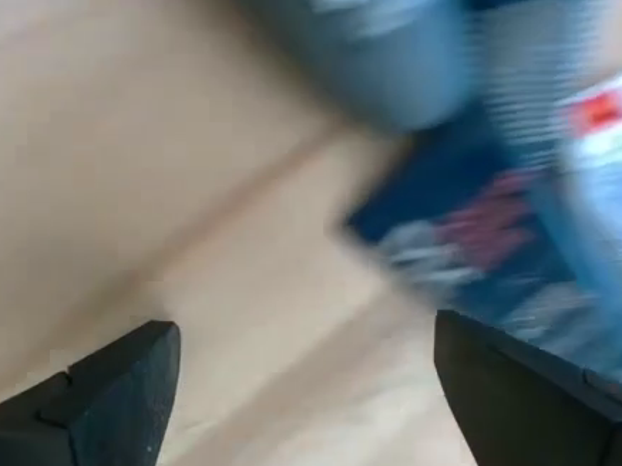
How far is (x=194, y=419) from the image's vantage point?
0.310 ft

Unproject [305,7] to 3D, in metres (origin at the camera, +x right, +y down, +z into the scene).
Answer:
(-0.001, -0.038, 0.079)

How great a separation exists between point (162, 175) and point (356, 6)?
0.144 ft

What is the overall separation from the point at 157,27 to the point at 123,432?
6.6 centimetres

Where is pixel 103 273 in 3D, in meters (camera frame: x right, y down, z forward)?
(-0.037, 0.007, 0.078)

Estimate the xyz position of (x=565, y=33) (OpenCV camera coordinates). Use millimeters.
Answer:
(48, -38, 93)

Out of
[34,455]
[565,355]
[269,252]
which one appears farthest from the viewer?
[565,355]

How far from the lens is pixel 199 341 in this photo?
8.9 cm

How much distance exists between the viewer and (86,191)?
0.240ft

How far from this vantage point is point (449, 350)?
0.332 feet

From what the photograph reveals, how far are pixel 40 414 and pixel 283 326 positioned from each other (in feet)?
0.157

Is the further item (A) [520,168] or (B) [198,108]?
(A) [520,168]

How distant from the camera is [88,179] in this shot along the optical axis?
0.073m

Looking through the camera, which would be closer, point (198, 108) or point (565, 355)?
point (198, 108)

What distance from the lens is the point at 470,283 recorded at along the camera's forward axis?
10.7 cm

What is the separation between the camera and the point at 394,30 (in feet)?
0.262

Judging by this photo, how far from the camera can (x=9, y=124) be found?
0.070 meters

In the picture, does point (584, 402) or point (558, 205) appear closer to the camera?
point (584, 402)

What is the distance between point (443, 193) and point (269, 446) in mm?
68

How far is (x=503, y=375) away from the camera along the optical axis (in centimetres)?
8.3

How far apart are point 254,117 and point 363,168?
0.91 inches

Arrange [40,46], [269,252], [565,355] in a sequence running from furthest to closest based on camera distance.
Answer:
[565,355], [269,252], [40,46]

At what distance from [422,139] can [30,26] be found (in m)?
0.073
